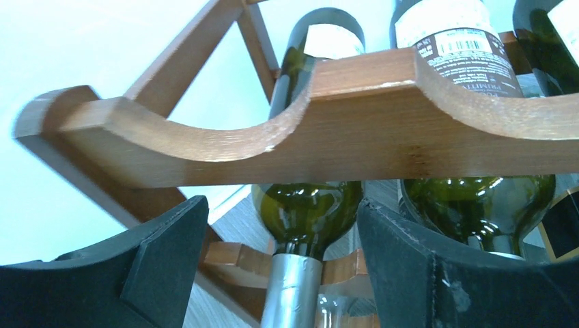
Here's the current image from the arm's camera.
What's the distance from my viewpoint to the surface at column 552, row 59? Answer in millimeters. 187
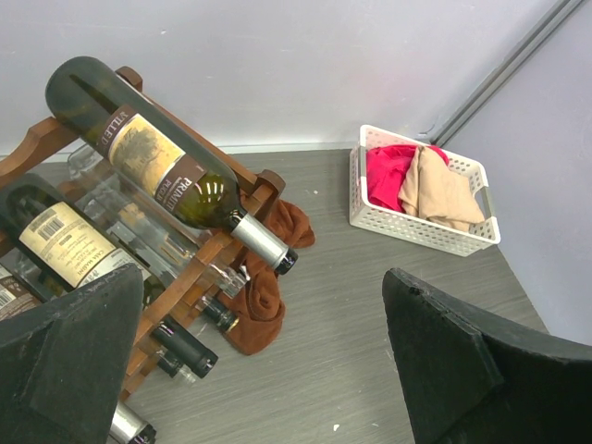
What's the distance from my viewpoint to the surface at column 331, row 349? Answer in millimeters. 643
